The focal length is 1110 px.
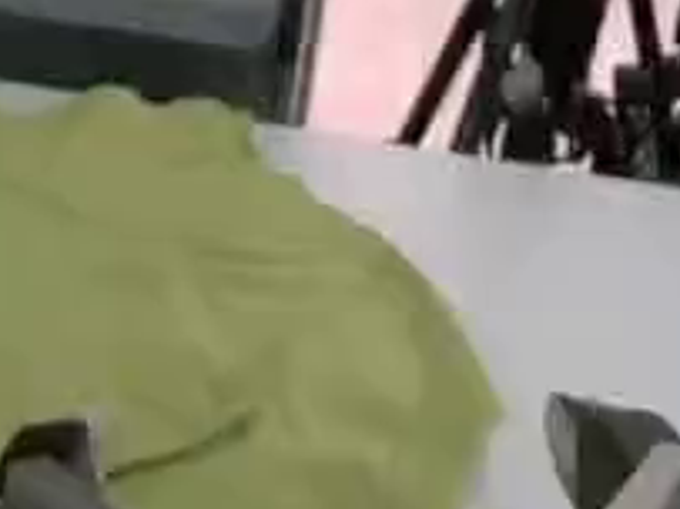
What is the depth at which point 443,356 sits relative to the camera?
1.138ft

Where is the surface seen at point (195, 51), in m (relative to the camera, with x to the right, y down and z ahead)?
(-0.169, -0.237, 1.286)

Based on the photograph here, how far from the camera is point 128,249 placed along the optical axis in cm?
38.6

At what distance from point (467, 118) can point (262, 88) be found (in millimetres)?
344

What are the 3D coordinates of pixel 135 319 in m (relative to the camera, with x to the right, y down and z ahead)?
(-0.064, 0.020, 0.345)

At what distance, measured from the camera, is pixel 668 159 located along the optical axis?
1.117 meters

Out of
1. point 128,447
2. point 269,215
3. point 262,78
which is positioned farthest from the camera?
point 262,78

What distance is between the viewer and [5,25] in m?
1.276

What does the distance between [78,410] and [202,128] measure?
216 millimetres

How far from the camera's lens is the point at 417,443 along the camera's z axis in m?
0.310

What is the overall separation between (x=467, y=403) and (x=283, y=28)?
1.825 ft

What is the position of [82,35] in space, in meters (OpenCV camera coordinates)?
(-0.302, -0.257, 1.281)

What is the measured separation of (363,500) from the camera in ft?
0.933

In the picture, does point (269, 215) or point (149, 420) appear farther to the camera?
point (269, 215)

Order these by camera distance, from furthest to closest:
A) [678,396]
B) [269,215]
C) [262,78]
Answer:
[262,78] → [269,215] → [678,396]

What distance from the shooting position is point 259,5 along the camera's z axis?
36.98 inches

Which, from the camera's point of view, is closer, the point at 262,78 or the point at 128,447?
the point at 128,447

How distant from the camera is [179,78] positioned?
1.309 metres

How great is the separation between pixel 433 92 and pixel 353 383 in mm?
996

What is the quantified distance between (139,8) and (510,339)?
654 millimetres

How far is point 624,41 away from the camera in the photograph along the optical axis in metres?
1.149

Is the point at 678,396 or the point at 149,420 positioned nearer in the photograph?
the point at 149,420

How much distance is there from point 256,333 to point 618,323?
132mm
